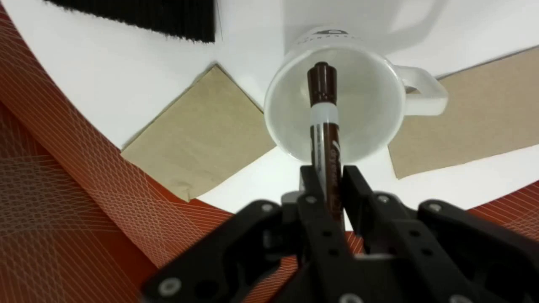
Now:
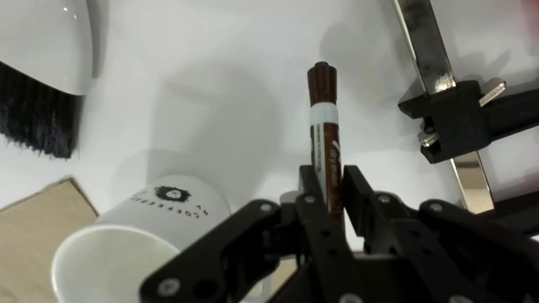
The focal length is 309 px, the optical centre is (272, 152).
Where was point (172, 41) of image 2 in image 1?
out of view
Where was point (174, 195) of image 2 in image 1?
[339, 29]
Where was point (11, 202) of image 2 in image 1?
[168, 103]
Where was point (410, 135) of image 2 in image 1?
out of view
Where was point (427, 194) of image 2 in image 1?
out of view
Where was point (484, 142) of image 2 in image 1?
out of view
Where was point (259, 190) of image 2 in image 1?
[395, 21]
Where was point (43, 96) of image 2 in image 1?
out of view
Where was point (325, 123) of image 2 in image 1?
moved
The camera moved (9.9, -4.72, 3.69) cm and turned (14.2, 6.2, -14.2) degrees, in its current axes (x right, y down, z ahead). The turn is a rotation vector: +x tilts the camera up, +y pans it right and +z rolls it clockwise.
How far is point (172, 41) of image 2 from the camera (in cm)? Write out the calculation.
In image 1: out of view, so can't triangulate
Estimated depth ≈ 21.1 cm
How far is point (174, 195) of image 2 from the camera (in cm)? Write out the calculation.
In image 1: (339, 29)
Lens distortion: small
Corrected for the turn = (339, 29) rotated by (-14.2, -6.2, 14.2) degrees = (319, 126)
Shift in x = 319 - 174 = 145 px
Pixels from centre = 319 - 272 = 47 px
Depth = (focal length · move right - pixels from centre · move ahead) / shift = (309 · 9.9 - 47 · 3.69) / 145 = (3059.1 - 173.43) / 145 = 2885.67 / 145 = 19.9 cm
